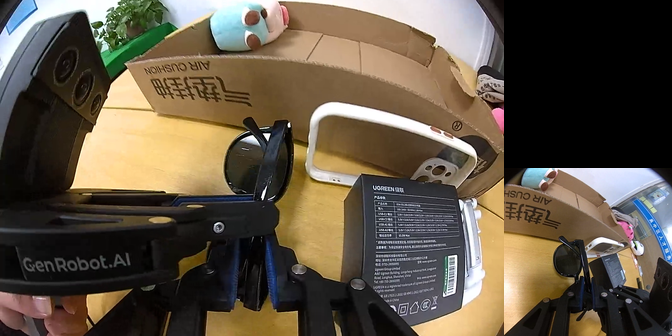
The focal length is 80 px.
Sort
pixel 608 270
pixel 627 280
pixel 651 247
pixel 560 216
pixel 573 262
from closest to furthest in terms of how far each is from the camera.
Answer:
pixel 560 216 → pixel 573 262 → pixel 608 270 → pixel 627 280 → pixel 651 247

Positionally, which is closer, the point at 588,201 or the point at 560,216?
the point at 560,216

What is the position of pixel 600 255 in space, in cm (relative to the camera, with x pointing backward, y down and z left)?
(-24.0, 1.0, -3.9)

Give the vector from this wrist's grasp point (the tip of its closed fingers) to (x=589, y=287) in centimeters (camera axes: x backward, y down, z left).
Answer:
(2.3, 0.6, -0.4)

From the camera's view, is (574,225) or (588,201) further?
(588,201)

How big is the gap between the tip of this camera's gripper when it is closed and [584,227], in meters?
0.086

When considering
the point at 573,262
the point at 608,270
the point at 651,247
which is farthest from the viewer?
the point at 651,247

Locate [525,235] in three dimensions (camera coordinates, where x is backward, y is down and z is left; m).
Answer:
(-0.104, -0.030, 0.107)

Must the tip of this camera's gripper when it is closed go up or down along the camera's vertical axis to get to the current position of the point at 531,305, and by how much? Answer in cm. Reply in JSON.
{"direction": "down", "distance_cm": 2.9}

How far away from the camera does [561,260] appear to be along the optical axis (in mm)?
116

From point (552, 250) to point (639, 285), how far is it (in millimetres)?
601

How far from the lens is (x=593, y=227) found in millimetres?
137

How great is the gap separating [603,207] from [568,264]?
1.313ft

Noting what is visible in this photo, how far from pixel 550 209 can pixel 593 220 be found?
6.7 centimetres

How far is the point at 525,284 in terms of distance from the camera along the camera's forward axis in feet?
0.259

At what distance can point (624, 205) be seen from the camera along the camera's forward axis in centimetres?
88.1

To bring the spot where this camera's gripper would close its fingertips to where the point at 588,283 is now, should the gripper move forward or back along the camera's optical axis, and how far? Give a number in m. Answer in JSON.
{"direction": "back", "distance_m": 0.023}

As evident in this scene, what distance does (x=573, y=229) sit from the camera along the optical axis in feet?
0.430

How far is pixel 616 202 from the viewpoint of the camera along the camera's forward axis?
87.0 cm

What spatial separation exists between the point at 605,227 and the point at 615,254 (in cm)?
11.1

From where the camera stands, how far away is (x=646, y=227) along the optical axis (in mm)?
707

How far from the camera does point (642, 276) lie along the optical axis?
0.692 m

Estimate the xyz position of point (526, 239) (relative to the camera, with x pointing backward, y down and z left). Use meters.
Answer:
(-0.104, -0.024, 0.104)

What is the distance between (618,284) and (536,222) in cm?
20.8

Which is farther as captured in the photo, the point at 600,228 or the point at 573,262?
the point at 600,228

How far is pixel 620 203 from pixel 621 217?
46.8 cm

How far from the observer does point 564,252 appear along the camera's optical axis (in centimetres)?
11.7
